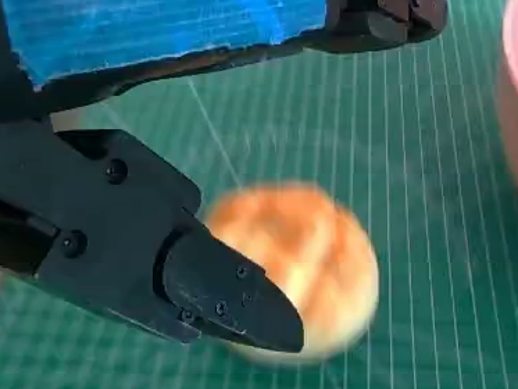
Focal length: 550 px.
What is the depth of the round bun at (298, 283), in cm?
21.4
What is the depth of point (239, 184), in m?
0.283
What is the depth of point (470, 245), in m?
0.268
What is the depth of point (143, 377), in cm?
21.8
